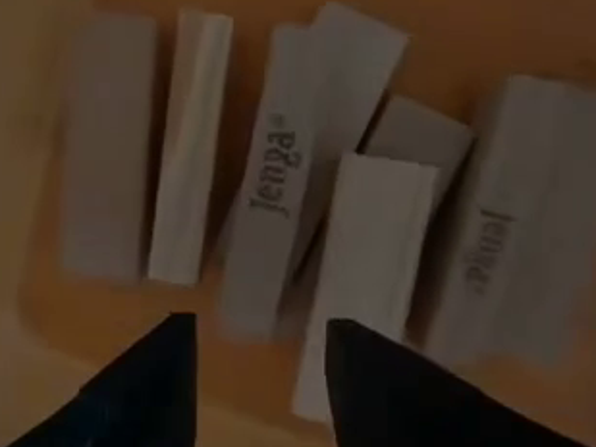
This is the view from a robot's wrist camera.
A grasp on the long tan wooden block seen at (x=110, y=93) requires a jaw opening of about 0.025 meters.
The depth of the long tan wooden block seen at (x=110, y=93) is 0.176 meters.
